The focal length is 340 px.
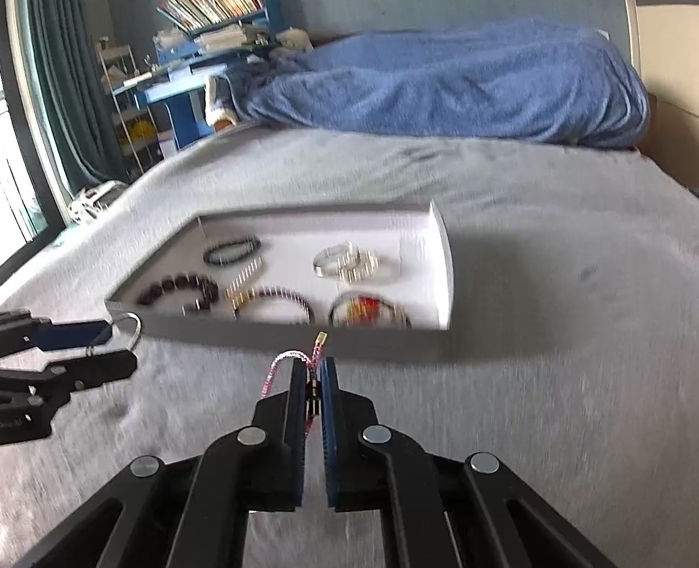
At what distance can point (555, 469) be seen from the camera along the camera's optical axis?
14.7cm

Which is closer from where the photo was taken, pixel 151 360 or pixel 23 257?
pixel 151 360

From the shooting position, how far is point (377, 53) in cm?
99.3

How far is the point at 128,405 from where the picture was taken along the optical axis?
0.21 meters

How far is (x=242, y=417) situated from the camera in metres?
0.20

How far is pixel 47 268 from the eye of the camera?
1.303 feet

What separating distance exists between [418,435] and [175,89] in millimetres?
1796

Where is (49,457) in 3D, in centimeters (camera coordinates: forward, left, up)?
(15.7, 22.1, -13.3)

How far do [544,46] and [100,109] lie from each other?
7.486ft

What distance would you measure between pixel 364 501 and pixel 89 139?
7.440ft

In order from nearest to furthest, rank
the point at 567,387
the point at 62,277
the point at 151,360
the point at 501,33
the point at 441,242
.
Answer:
the point at 567,387 < the point at 151,360 < the point at 441,242 < the point at 62,277 < the point at 501,33

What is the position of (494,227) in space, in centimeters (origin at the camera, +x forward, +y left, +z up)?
(38.0, -17.5, 6.7)

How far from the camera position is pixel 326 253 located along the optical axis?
35.3 cm

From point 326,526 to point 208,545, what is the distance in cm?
12.9

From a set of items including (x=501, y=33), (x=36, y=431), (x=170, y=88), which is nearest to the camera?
(x=36, y=431)

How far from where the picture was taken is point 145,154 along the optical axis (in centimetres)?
188.5

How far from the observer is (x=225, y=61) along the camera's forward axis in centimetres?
119.4

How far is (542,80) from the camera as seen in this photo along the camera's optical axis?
68.9 centimetres

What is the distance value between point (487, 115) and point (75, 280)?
3.173ft

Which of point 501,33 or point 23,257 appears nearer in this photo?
point 501,33

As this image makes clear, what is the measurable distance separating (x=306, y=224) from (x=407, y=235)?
11.5 cm

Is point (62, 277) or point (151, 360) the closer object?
point (151, 360)

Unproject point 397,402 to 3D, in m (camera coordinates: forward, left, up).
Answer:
(0.204, -0.031, -0.073)
